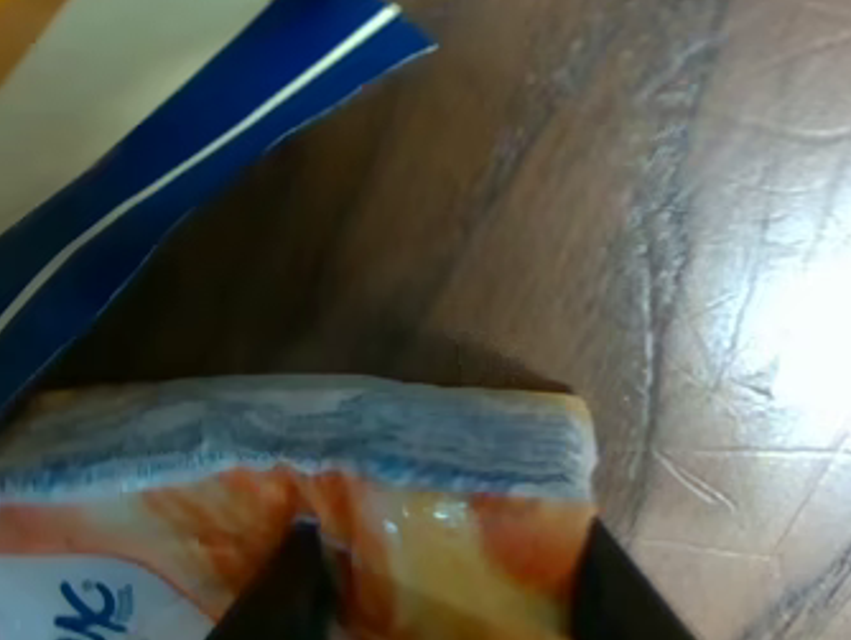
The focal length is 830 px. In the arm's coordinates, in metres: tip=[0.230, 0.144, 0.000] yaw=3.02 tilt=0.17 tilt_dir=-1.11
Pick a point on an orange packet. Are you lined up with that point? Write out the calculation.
Orange packet: at (444, 475)
Where the gripper would land: (434, 597)
Gap right in the picture ~ 0.003 m
Gap up in the picture ~ 0.020 m
Picture right, in the arm's axes = (cos(yaw), sin(yaw)) = (cos(3.02), sin(3.02)) = (-0.993, 0.121)
Picture up, in the arm's axes = (-sin(yaw), cos(yaw)) = (-0.121, -0.993)
Move = gap right * picture right + gap up * picture up = 0.003 * (-0.993, 0.121) + 0.020 * (-0.121, -0.993) = (-0.005, -0.019) m
Goal = tip + move = (0.230, 0.144) + (-0.005, -0.019) = (0.225, 0.125) m
Distance to move = sqrt((-0.005)**2 + (-0.019)**2) = 0.01965 m
Lined up (within 0.02 m)? 0.01965 < 0.02, so yes
